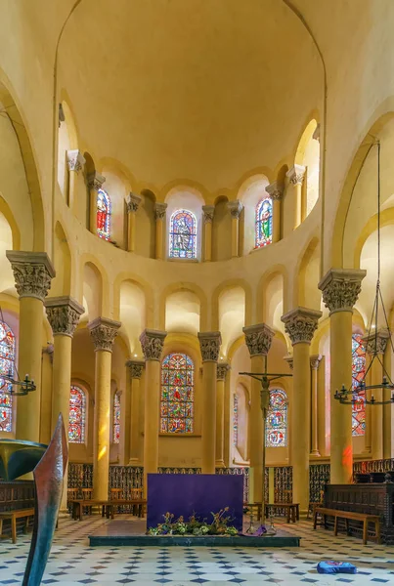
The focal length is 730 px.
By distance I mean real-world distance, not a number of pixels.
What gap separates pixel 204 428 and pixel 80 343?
32.4 ft

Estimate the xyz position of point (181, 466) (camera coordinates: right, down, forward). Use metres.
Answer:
(-0.67, 7.47, 31.30)

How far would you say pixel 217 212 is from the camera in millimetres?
28203

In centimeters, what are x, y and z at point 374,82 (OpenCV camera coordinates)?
(411, -487, 1678)

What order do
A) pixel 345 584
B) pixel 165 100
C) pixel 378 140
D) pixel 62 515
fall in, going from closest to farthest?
pixel 345 584 → pixel 378 140 → pixel 62 515 → pixel 165 100

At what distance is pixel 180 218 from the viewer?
1133 inches

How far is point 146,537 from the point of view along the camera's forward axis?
548 inches

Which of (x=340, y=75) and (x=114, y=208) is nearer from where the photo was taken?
(x=340, y=75)

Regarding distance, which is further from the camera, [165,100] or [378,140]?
[165,100]

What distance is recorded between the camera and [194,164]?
91.2ft

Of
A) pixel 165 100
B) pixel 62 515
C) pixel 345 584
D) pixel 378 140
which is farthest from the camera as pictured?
pixel 165 100

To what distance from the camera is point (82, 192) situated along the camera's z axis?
2481 centimetres

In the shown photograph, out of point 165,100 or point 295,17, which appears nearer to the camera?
point 295,17

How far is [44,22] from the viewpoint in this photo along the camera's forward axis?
1884 centimetres

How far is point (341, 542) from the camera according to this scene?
595 inches

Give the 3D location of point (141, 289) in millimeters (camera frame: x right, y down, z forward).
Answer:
(-2062, -127, 26891)

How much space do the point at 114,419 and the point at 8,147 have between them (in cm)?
1856

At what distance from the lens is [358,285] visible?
63.3ft

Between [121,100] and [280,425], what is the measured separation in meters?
16.2

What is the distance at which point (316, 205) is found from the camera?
2158cm

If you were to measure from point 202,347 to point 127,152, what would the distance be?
25.3 ft

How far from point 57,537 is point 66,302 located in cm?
797

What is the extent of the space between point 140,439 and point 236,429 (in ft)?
17.6
